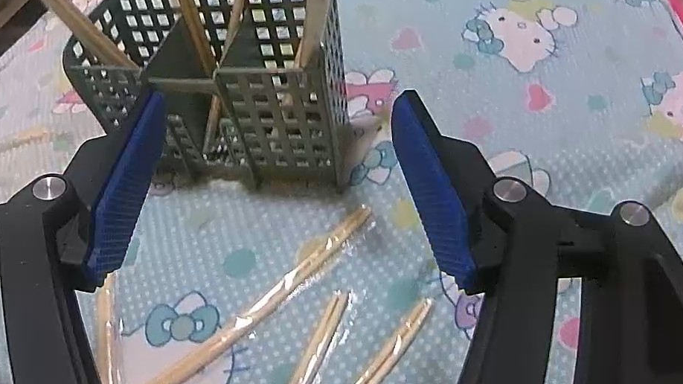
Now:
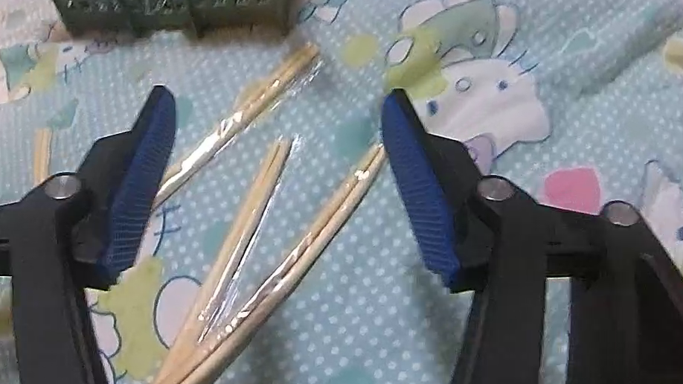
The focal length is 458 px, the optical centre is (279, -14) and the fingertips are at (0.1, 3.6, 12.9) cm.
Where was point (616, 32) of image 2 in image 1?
[634, 190]
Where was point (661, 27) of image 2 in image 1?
[674, 183]
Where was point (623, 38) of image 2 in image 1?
[639, 196]
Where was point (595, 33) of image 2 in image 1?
[615, 192]
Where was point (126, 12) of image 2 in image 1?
[185, 160]
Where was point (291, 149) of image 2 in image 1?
[348, 302]
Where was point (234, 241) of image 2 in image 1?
[299, 379]
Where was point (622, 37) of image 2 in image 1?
[639, 195]
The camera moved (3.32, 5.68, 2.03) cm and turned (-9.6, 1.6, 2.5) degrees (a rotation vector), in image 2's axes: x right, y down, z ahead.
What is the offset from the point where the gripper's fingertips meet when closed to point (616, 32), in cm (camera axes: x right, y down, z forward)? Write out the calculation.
Match in image 1: (634, 190)
Lens distortion: too large to triangulate
Estimated depth ~ 20.2 cm
Right of the camera ~ 18.7 cm
Down from the camera ~ 2.5 cm
Offset = (right, down, depth) - fingertips = (18.7, 2.5, 20.2) - (0.1, 3.6, 12.9) = (18.6, -1.1, 7.3) cm
Between the fingers? no
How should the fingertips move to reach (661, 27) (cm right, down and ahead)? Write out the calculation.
Match in image 1: (674, 183)
Lens distortion: too large to triangulate
Estimated depth ~ 19.3 cm
Right of the camera ~ 21.9 cm
Down from the camera ~ 2.4 cm
Offset = (right, down, depth) - fingertips = (21.9, 2.4, 19.3) - (0.1, 3.6, 12.9) = (21.8, -1.2, 6.4) cm
Between the fingers? no
